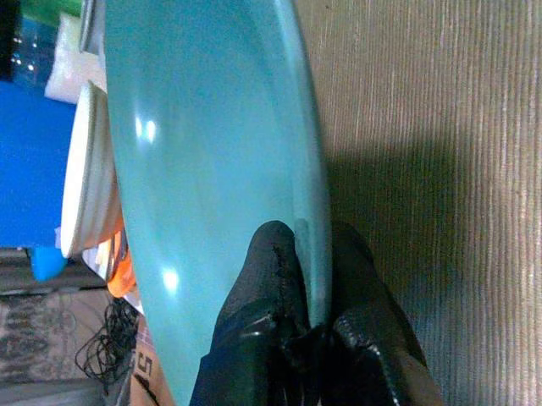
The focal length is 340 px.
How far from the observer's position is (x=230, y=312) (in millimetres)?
65

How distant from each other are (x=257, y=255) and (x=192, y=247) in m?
0.12

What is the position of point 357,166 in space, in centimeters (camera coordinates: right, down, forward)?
(3.7, -1.4, 14.6)

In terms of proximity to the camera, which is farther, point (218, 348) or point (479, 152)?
point (479, 152)

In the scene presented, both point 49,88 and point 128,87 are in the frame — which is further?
point 49,88

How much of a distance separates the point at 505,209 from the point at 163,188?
0.560 feet

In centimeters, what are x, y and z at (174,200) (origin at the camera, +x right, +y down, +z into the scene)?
(-5.6, 0.1, 20.1)

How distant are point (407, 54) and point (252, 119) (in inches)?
2.54

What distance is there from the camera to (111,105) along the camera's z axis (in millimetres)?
198

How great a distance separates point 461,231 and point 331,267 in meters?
0.07

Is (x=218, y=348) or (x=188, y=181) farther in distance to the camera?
(x=188, y=181)

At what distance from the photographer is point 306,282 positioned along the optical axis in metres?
0.07

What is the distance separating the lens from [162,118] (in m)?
0.19

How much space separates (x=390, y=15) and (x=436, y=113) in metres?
0.05

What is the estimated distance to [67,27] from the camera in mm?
384

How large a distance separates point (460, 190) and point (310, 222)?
7.3cm

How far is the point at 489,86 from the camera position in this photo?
0.347 ft

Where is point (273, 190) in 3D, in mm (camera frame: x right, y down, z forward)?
(1, -3, 118)

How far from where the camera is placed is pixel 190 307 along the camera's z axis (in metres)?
0.19

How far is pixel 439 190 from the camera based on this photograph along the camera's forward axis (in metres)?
0.12

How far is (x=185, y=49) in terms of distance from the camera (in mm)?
149

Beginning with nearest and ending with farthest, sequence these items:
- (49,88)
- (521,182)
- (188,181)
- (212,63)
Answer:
(521,182) < (212,63) < (188,181) < (49,88)

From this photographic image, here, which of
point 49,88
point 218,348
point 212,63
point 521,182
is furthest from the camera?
point 49,88
